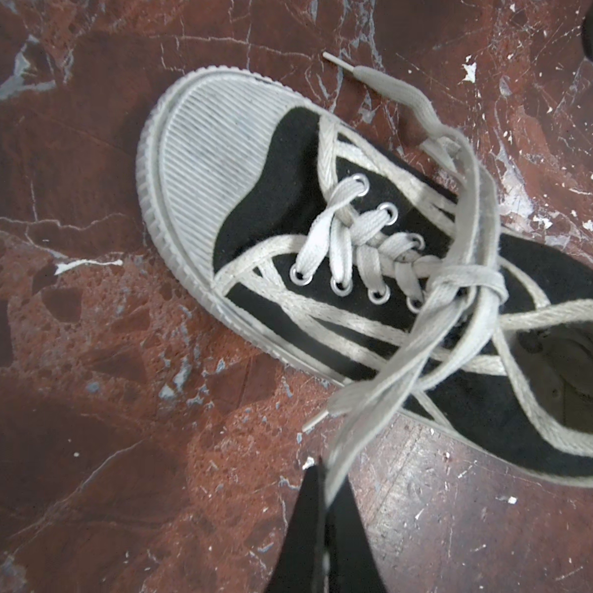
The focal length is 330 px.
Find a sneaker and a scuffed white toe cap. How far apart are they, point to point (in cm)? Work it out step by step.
Sneaker: pixel (473, 332), depth ≈ 10.1 cm
Scuffed white toe cap: pixel (212, 122), depth ≈ 12.4 cm
Gap across the image ≈ 11.2 cm
Depth gap = 12.4 - 10.1 = 2.3 cm
Total distance = √(gap across the image² + depth gap²) = √(11.2² + 2.3²) = 11.4 cm
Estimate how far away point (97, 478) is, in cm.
14.4
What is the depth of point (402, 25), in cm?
18.6
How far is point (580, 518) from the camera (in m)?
0.188
